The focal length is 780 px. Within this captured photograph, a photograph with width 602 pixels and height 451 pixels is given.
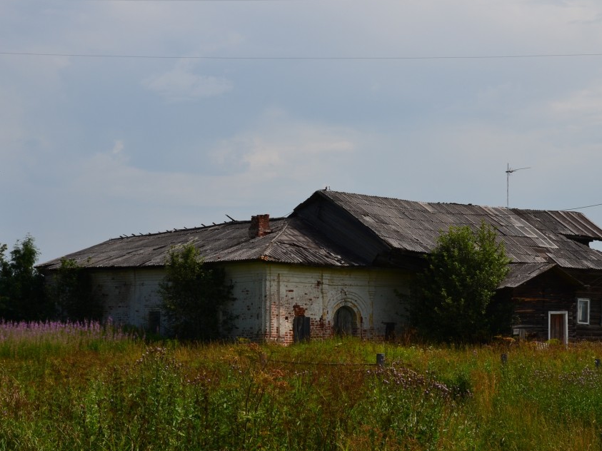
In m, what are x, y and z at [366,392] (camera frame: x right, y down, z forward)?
(0.76, 1.93, 8.97)

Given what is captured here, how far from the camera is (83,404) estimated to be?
8.15 metres

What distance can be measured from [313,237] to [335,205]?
1792mm

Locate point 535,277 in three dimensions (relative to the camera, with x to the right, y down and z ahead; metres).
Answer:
(7.60, 1.70, 24.89)

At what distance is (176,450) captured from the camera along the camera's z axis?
751cm

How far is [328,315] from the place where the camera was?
24.2 metres

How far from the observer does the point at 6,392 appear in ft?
27.6

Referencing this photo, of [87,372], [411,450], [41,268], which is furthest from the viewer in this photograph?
[41,268]

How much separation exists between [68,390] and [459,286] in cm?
1672

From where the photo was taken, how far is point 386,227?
1052 inches

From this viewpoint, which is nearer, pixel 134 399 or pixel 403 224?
pixel 134 399

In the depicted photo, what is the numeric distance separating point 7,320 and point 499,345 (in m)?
21.5

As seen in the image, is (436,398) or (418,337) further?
(418,337)

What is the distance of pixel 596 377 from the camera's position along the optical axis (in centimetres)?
1167

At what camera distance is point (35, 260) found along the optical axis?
111ft

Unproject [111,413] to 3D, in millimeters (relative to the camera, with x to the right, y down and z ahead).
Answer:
(-1902, 1887, 7862)

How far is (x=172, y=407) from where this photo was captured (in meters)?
7.81

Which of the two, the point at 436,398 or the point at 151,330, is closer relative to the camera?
the point at 436,398

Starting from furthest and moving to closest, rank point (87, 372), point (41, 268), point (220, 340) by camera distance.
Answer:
point (41, 268) > point (220, 340) > point (87, 372)

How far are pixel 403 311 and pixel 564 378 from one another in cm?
1433

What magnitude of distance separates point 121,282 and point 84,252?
294 inches

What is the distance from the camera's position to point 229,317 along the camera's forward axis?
23736mm

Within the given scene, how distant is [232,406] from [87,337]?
13148 millimetres
